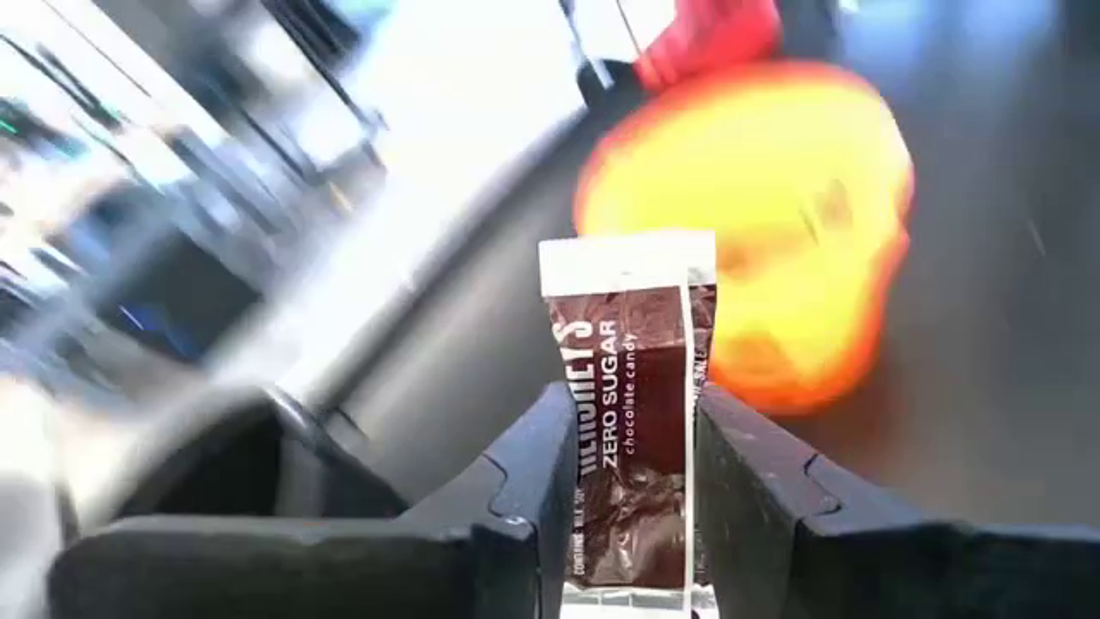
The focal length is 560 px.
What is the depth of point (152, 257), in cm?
277.2
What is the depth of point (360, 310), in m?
2.24
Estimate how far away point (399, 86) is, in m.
3.67
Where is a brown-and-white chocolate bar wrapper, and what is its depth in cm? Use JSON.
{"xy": [628, 284], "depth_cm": 9.2}
